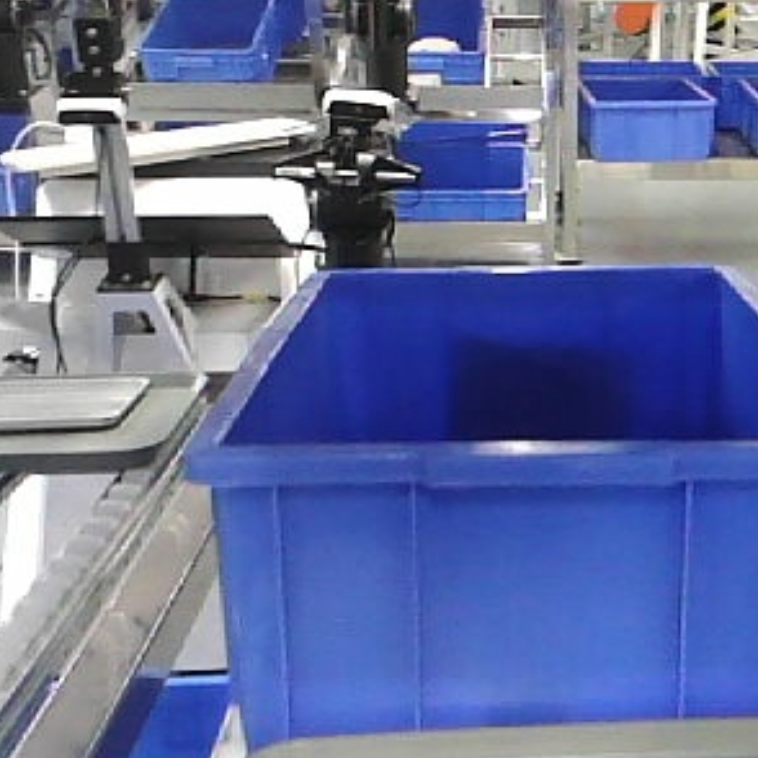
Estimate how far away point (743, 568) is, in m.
0.65
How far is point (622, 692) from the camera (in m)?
0.67
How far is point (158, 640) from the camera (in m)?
0.74
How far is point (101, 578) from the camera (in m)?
0.93
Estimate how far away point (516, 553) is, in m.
0.64
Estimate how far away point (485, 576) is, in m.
0.64
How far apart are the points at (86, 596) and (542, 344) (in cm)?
40.8
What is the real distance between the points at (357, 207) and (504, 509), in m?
0.96
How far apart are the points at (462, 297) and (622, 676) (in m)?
0.47
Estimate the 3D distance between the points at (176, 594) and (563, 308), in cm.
40.2
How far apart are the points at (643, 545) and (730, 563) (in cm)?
4.6
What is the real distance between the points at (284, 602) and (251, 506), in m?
0.05
